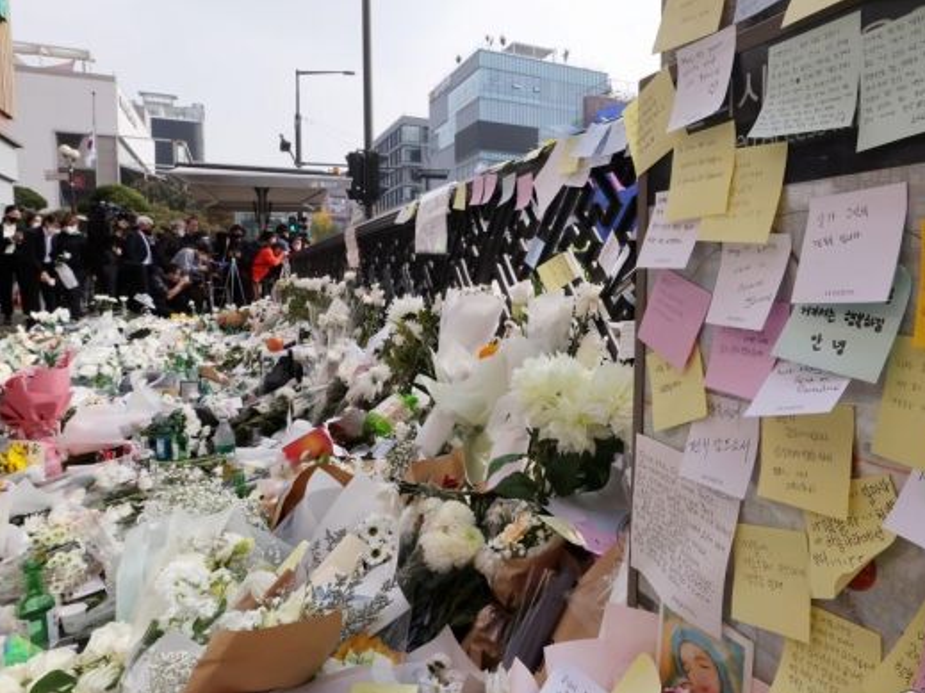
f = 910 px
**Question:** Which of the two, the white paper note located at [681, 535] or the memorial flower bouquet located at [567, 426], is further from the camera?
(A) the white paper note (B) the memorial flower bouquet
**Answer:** (B)

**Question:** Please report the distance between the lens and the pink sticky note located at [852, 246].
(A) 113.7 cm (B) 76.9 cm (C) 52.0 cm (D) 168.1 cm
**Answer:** (C)

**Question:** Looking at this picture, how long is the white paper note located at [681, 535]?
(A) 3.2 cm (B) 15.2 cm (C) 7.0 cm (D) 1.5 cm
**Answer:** (B)

